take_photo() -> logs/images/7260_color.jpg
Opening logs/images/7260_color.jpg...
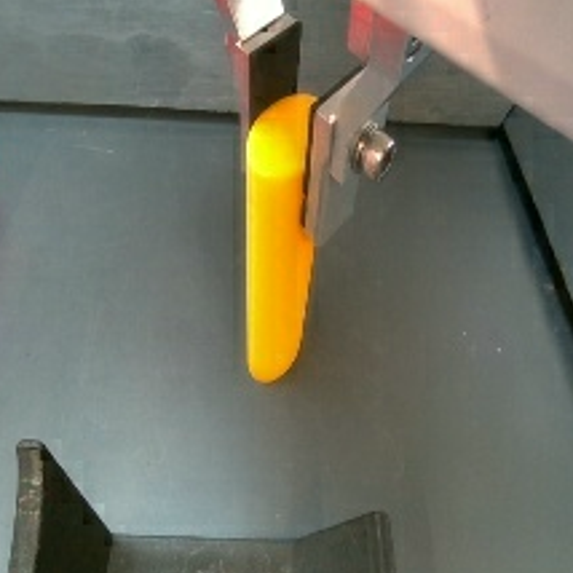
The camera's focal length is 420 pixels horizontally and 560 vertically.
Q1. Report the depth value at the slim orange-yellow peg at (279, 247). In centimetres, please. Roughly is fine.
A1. 14

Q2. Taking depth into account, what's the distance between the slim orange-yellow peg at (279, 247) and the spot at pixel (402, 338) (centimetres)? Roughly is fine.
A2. 10

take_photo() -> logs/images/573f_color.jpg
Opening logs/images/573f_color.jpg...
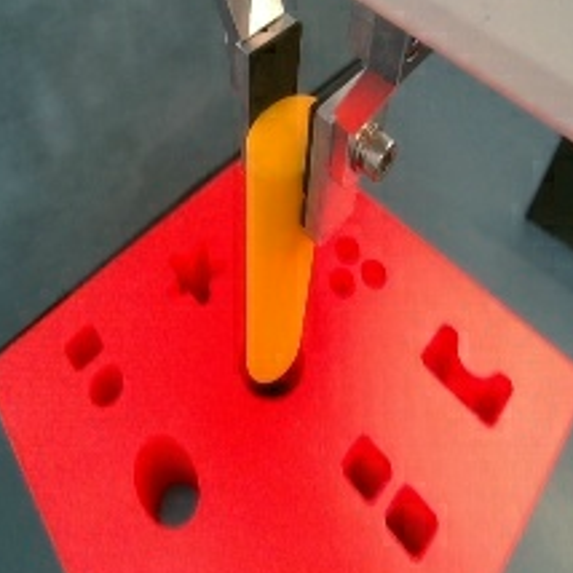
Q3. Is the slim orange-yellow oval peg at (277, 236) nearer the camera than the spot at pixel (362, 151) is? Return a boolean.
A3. false

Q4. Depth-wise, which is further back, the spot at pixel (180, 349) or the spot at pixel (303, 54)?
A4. spot at pixel (303, 54)

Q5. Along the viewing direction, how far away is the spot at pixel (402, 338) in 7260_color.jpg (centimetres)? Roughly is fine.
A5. 22

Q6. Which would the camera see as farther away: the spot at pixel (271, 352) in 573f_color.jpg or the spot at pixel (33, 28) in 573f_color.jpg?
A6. spot at pixel (33, 28) in 573f_color.jpg

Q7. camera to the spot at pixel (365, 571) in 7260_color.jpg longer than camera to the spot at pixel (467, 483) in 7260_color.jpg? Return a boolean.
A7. false

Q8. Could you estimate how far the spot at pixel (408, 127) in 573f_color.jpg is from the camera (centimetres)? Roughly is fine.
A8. 40

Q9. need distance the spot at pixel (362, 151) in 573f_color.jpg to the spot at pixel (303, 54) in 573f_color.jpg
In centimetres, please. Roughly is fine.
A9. 34

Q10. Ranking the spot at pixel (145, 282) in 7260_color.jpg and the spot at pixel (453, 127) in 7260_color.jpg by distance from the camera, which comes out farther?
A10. spot at pixel (453, 127) in 7260_color.jpg

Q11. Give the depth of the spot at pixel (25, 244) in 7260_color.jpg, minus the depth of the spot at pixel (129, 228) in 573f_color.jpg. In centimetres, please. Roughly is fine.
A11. -9

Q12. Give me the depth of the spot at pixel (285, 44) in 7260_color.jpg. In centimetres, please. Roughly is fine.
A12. 13

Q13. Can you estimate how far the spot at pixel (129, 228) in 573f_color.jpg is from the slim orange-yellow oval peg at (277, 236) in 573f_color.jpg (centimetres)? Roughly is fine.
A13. 22

